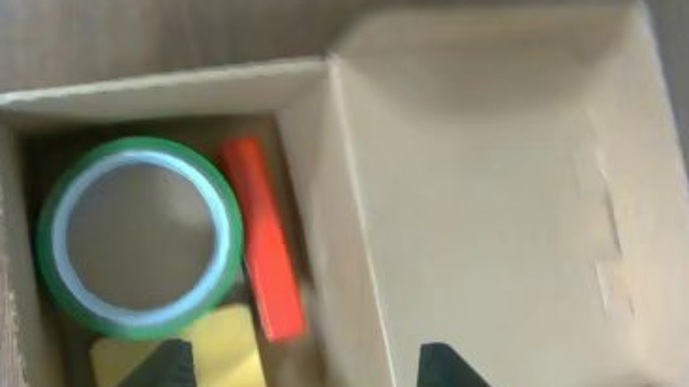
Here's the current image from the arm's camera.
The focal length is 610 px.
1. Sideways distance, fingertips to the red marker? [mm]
left 20 millimetres
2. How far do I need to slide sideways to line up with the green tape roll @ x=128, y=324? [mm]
left 80 millimetres
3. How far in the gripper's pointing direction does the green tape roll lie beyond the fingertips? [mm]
roughly 139 millimetres
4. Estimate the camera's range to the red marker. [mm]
roughly 300 millimetres
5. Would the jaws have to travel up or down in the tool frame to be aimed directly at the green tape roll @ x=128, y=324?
down
